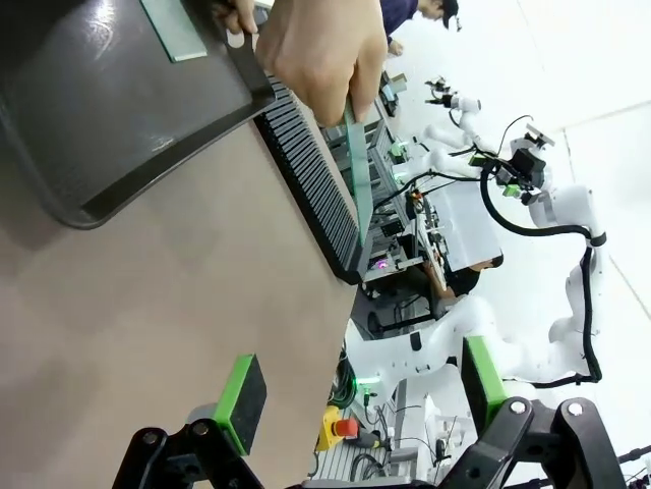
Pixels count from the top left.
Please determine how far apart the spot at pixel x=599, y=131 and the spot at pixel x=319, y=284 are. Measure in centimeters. approx 459 centimeters
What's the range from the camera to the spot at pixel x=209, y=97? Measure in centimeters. Roughly 47 centimeters from the viewpoint.
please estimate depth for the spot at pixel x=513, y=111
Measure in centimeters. The spot at pixel x=513, y=111 sits about 368 centimeters away.
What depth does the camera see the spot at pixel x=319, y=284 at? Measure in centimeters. I'd estimate 65 centimeters.
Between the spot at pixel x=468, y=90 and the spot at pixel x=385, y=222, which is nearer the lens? The nearer one is the spot at pixel x=385, y=222.
